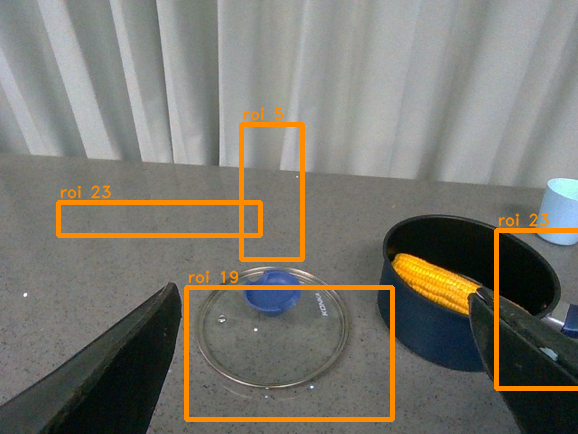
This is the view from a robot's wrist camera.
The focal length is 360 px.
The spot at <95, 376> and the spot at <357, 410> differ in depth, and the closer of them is the spot at <95, 376>.
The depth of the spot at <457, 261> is 18.4 inches.
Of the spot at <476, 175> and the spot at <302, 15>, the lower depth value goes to the spot at <302, 15>.
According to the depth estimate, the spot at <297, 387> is 13.4 inches from the camera.
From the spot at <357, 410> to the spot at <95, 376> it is 12.1 inches.
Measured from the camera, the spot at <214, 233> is 22.0 inches away.
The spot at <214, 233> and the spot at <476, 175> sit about 21.0 inches from each other.
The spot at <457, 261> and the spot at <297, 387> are 10.6 inches apart.
